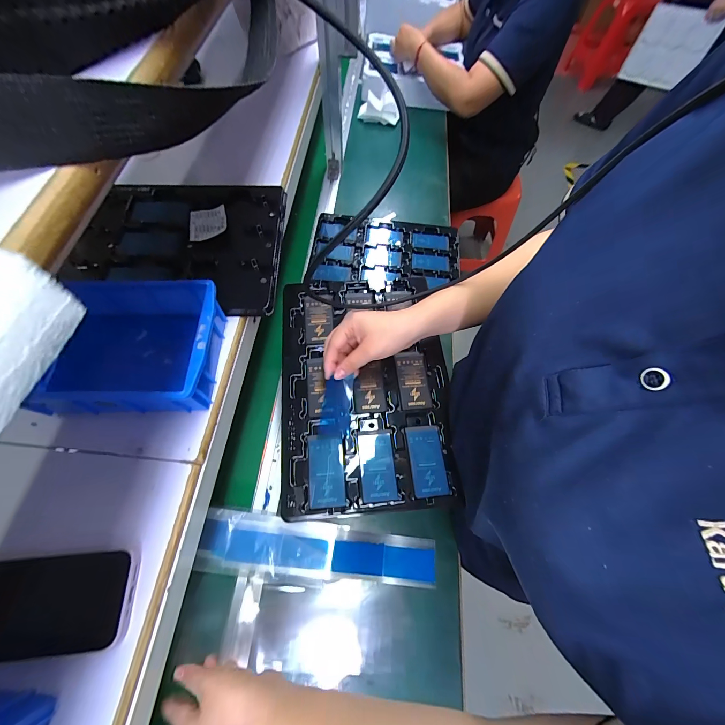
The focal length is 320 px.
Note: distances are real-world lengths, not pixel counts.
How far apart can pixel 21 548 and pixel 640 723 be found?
442 mm

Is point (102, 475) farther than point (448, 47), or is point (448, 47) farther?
point (448, 47)

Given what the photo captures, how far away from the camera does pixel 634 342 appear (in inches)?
6.91

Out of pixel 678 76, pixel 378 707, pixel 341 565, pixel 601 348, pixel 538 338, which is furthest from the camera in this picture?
pixel 678 76

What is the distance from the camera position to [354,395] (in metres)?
0.416

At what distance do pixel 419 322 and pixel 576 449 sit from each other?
0.219 metres

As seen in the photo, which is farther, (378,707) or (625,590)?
(378,707)

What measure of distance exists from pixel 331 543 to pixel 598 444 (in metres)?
0.414

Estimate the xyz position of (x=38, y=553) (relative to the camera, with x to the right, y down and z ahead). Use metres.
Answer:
(-0.274, 0.162, 0.267)

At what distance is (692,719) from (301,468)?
12.77 inches

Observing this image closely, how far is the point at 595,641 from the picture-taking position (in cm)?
17.2

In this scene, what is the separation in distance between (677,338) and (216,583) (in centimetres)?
58.6

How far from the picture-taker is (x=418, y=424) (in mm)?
413

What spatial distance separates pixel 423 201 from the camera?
98.5 centimetres

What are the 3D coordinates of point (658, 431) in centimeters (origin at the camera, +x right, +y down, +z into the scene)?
(14.7, 3.4, 15.7)

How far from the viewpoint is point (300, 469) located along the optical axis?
14.83 inches

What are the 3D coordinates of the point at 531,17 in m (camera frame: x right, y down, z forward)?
(0.399, -0.814, 0.745)

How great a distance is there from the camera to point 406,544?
48.9 centimetres

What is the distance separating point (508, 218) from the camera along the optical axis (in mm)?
1235

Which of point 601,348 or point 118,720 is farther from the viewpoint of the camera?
point 118,720

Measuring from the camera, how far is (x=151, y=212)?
0.436m

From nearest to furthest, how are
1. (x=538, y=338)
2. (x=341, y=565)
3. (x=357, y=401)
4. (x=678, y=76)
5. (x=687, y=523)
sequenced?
(x=687, y=523) → (x=538, y=338) → (x=357, y=401) → (x=341, y=565) → (x=678, y=76)

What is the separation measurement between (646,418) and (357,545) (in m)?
0.432
